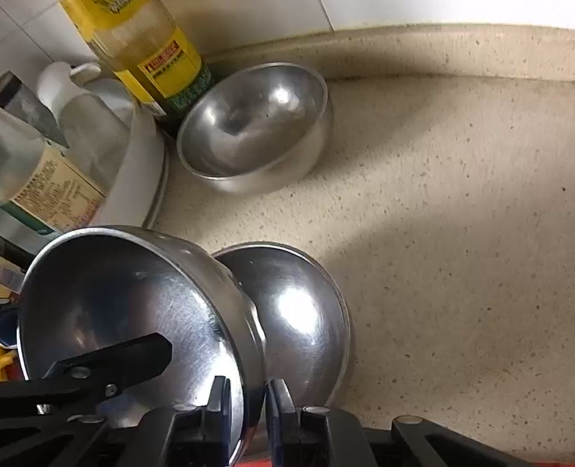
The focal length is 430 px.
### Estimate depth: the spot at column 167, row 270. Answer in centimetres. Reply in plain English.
The spot at column 167, row 270 sits about 16.3cm away.

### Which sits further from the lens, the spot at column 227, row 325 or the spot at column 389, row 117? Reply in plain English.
The spot at column 389, row 117 is further away.

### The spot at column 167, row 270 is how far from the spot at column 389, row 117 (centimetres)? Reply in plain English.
Straight line: 23.0cm.

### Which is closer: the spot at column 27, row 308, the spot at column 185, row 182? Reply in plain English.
The spot at column 27, row 308 is the nearer one.

